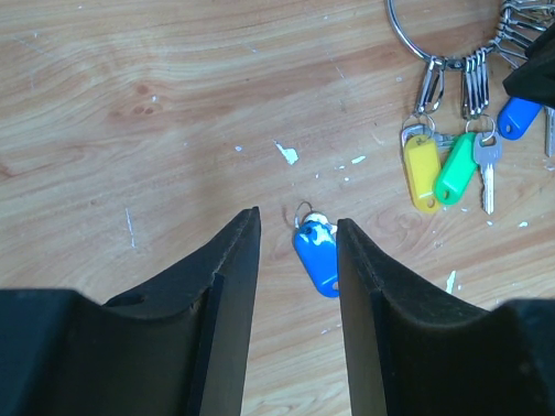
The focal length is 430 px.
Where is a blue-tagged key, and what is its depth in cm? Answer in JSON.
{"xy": [519, 112], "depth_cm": 27.4}
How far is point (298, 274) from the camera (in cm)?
25.0
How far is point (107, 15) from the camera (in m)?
0.218
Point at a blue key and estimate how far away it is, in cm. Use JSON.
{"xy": [314, 241], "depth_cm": 24.6}
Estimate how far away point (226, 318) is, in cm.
8.5
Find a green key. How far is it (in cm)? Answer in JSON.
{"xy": [460, 166], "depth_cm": 26.4}
